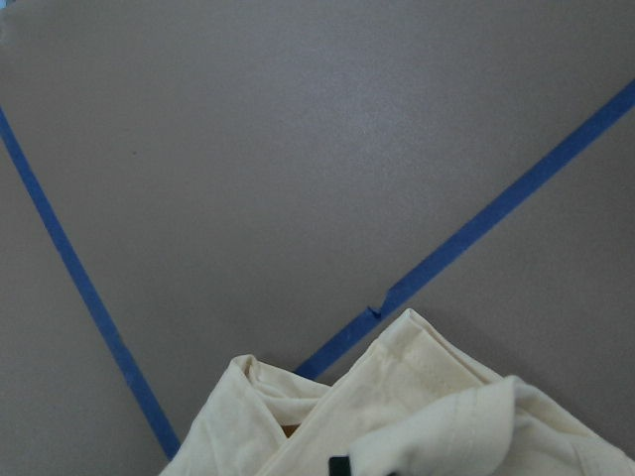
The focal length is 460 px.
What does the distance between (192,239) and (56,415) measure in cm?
12.9

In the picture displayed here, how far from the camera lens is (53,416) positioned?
0.879 ft

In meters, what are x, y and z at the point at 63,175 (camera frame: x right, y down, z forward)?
(-0.180, -0.044, 0.324)

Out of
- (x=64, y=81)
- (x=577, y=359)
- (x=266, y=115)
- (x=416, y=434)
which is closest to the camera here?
(x=416, y=434)

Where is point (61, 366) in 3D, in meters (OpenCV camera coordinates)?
(-0.156, 0.079, 0.277)

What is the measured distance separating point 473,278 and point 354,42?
16.3cm

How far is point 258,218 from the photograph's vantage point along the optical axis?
269 millimetres

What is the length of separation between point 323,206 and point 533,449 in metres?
0.152

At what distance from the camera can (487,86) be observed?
0.252 meters

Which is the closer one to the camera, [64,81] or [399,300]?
[399,300]

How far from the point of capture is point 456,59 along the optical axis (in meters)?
0.262

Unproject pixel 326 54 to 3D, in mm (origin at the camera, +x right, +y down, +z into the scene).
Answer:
(5, -115, 289)

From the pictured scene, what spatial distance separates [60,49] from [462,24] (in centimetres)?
30.8

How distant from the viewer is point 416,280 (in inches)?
9.13

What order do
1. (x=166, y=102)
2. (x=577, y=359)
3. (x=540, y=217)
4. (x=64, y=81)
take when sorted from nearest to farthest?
(x=577, y=359)
(x=540, y=217)
(x=166, y=102)
(x=64, y=81)

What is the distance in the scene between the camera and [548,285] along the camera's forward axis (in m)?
0.214

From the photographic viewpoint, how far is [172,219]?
286 mm

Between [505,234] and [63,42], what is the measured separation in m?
0.364

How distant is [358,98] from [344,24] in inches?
2.23

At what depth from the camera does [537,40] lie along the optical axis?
0.824ft

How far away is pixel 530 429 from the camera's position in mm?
178

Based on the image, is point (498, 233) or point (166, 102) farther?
point (166, 102)

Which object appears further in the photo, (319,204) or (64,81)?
(64,81)
